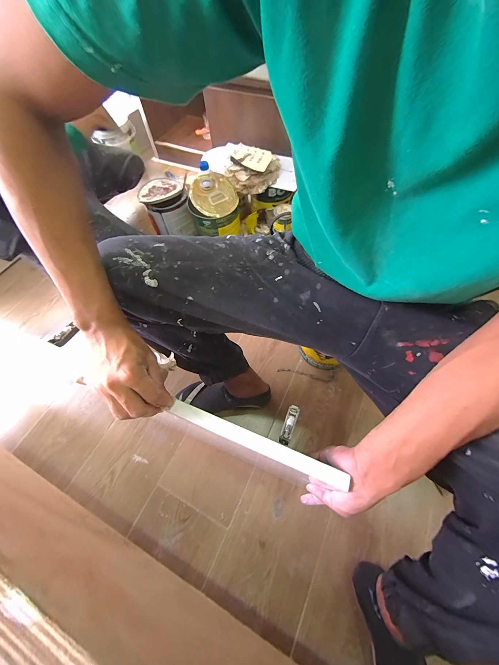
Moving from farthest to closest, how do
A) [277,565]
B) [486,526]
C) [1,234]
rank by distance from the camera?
[1,234] → [277,565] → [486,526]

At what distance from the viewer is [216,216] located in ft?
2.516

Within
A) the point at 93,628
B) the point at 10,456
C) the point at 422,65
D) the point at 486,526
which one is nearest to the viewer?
the point at 422,65

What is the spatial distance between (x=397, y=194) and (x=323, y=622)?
73.7 centimetres

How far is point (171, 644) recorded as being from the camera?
0.862ft

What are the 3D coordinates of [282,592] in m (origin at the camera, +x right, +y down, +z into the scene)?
(0.069, 0.533, 0.502)

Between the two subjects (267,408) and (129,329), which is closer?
(129,329)

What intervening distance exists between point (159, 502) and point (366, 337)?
1.959ft

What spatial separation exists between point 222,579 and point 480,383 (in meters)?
0.611

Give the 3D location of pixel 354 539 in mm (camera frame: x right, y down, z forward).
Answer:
(227, 449, 530)

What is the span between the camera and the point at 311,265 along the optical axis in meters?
0.362

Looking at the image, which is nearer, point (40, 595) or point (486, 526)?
point (40, 595)

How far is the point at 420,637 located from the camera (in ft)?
1.100

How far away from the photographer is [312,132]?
182 mm

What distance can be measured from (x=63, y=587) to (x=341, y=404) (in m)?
0.617

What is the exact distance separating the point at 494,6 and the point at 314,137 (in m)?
0.096

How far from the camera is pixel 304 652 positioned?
1.482ft

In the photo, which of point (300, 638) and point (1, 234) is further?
point (1, 234)

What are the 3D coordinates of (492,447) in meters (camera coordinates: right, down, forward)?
(0.253, 0.120, 0.255)

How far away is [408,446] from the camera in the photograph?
0.278 metres

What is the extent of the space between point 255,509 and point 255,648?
246 mm

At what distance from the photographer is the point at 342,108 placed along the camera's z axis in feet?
0.541

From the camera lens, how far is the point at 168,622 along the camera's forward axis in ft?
0.946
